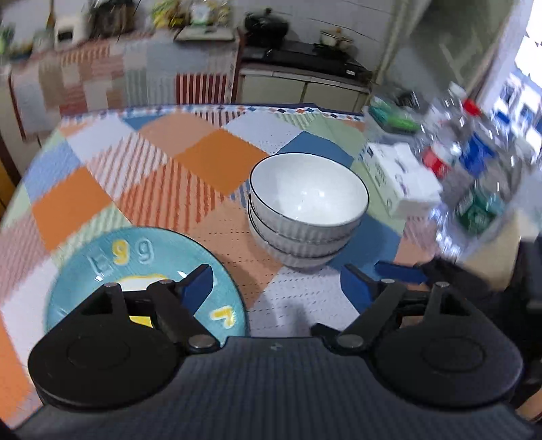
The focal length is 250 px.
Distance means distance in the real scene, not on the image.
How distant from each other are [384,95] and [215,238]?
0.456 m

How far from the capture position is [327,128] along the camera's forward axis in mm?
510

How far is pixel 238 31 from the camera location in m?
1.107

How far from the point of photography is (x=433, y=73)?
1529 millimetres

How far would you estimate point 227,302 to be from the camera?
0.214 meters

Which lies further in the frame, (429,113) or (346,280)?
(429,113)

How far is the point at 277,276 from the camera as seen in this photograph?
28.3 centimetres

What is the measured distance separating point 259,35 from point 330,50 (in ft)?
1.350

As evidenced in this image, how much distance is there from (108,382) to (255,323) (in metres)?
0.220

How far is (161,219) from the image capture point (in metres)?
0.304

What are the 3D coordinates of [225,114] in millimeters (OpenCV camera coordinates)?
(-100, -198, 495)

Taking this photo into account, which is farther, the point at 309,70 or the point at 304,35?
the point at 304,35

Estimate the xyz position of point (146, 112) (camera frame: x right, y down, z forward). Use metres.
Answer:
(-0.272, -0.206, 0.463)

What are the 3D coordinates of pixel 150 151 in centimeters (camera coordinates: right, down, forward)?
(-20.9, -9.9, 38.6)

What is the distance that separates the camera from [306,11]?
3.946 ft

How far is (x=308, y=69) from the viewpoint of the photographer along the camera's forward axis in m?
1.189

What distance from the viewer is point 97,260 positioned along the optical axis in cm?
21.3

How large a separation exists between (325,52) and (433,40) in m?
0.879

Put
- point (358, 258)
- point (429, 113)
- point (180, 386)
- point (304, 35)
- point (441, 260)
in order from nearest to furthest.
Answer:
point (180, 386), point (441, 260), point (358, 258), point (429, 113), point (304, 35)

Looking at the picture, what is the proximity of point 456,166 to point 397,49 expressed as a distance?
0.928 metres

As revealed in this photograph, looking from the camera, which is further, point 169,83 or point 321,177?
point 169,83

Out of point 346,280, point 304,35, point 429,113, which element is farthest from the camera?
point 304,35

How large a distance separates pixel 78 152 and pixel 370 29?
160.7 centimetres
